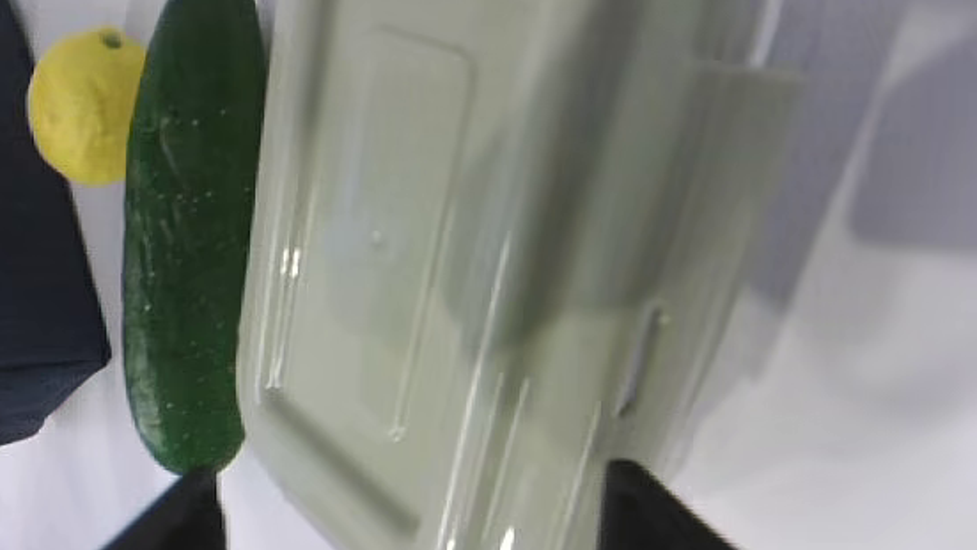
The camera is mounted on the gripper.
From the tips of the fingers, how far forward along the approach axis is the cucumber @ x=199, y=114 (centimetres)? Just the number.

17.6

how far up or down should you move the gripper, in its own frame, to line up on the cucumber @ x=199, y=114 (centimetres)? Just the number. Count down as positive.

-2.5

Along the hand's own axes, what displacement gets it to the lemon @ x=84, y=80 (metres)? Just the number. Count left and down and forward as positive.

0.113, -0.027, 0.236

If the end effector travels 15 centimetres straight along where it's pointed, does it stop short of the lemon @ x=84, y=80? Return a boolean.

true

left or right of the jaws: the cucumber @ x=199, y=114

left

